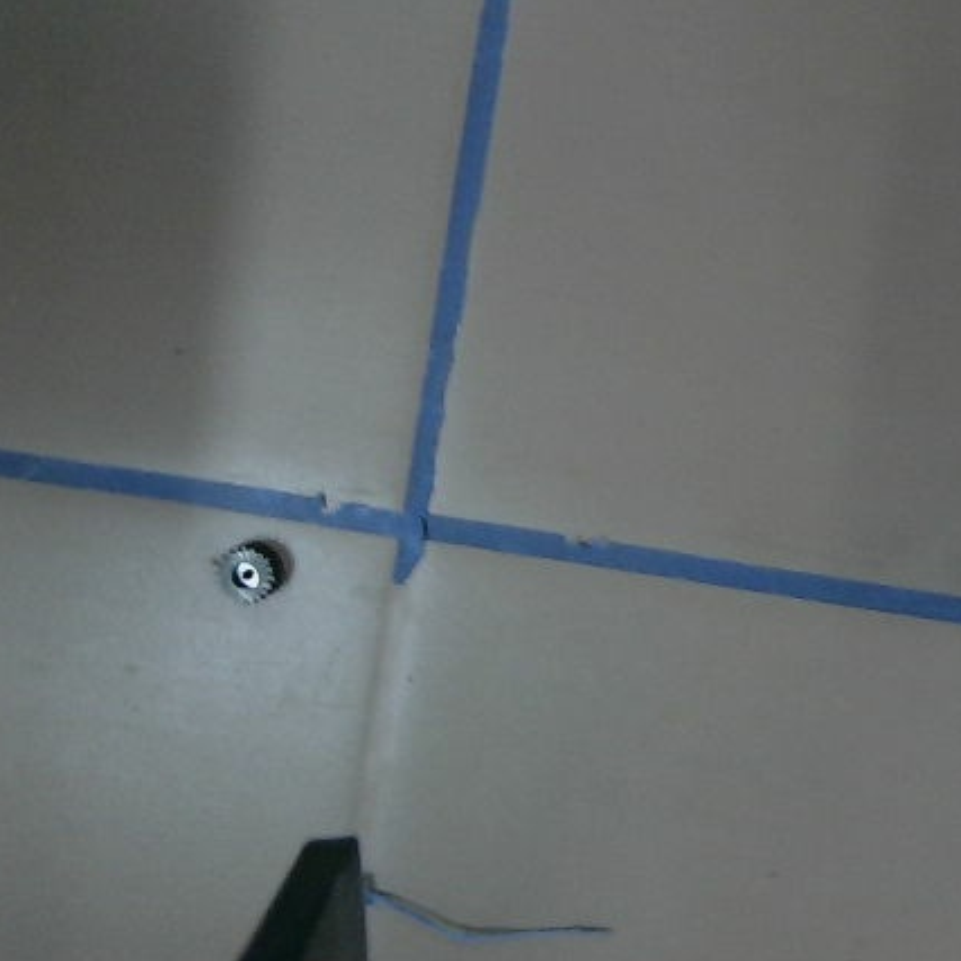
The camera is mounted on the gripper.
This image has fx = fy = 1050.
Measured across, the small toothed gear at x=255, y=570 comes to 0.024 m.
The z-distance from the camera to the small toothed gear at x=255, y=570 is 0.381 m.
